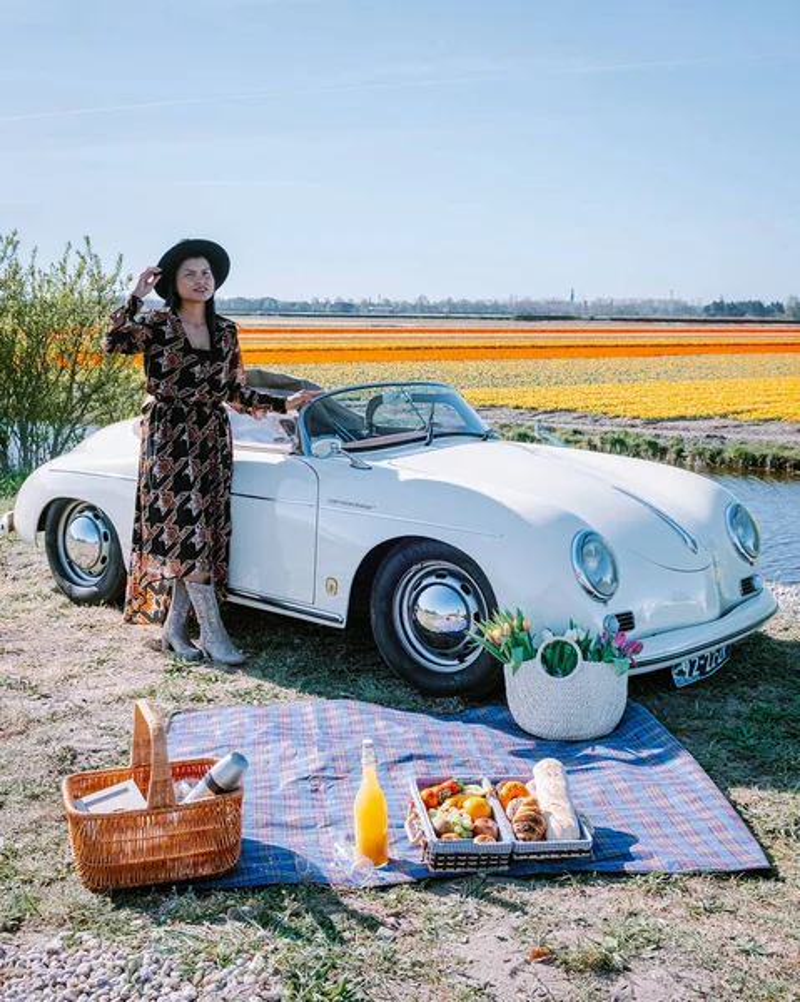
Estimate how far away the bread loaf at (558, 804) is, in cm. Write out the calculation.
Opposite edges: (543, 759), (566, 841)
True size across the view: about 28.6 cm
Size in the image = sqrt((566 - 543)^2 + (841 - 759)^2) = 85 px
Focal length: about 1170 px
Distance = focal length * true size / size in the image = 1170 * 28.6 / 85 = 393.7 cm
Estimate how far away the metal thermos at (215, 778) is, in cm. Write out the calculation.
Opposite edges: (236, 752), (191, 803)
True size across the view: about 21.4 cm
Size in the image = sqrt((236 - 191)^2 + (803 - 752)^2) = 68 px
Distance = focal length * true size / size in the image = 1170 * 21.4 / 68 = 368.2 cm
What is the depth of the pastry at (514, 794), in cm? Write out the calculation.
Opposite edges: (498, 800), (525, 783)
True size across the view: about 11.0 cm
Size in the image = sqrt((525 - 498)^2 + (800 - 783)^2) = 32 px
Distance = focal length * true size / size in the image = 1170 * 11.0 / 32 = 402.2 cm
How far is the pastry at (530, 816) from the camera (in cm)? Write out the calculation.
Opposite edges: (528, 797), (528, 842)
True size across the view: about 14.7 cm
Size in the image = 842 - 797 = 45 px
Distance = focal length * true size / size in the image = 1170 * 14.7 / 45 = 382.2 cm
